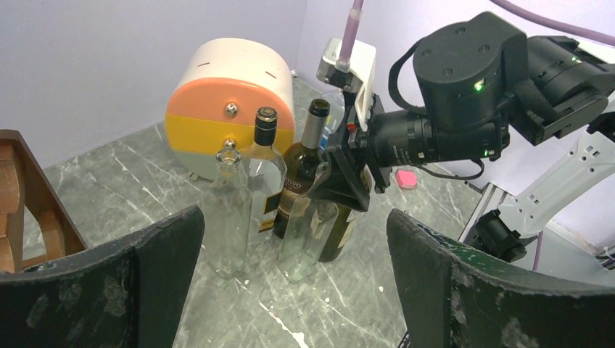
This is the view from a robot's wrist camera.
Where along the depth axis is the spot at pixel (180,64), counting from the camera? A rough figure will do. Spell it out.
twenty-nine inches
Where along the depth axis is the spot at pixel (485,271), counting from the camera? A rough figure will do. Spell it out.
three inches
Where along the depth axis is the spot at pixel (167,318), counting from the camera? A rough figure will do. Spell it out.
four inches
